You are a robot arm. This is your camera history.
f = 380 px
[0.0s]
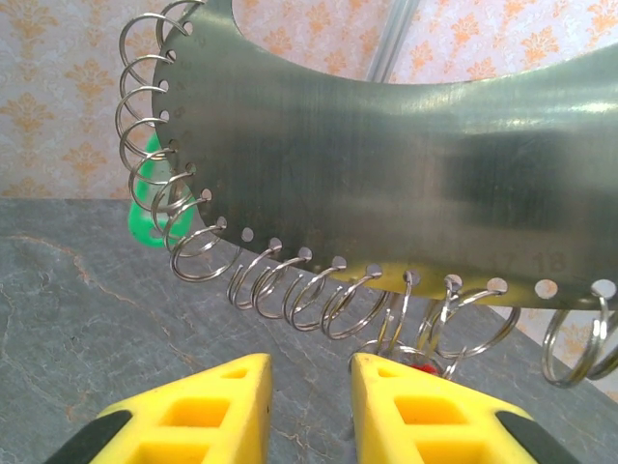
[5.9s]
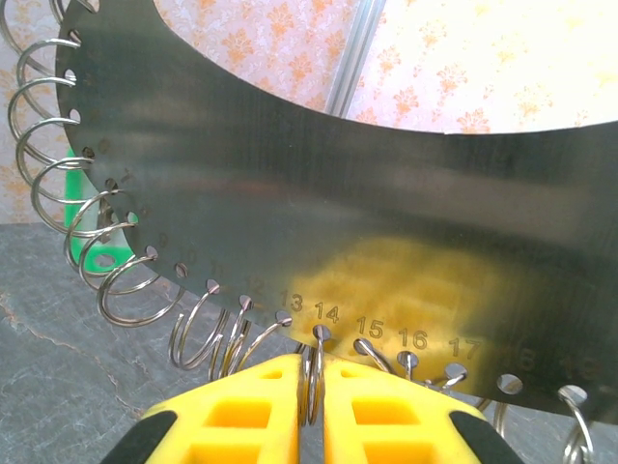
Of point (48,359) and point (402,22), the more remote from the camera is point (402,22).
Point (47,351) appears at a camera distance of 33.0 cm.
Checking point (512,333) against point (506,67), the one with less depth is point (512,333).
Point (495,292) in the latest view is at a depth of 8.4 cm.
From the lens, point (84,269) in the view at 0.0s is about 42.5 cm away.
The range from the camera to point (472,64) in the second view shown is 62.9 cm.
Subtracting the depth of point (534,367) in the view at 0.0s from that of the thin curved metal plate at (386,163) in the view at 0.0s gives -44.2 cm.
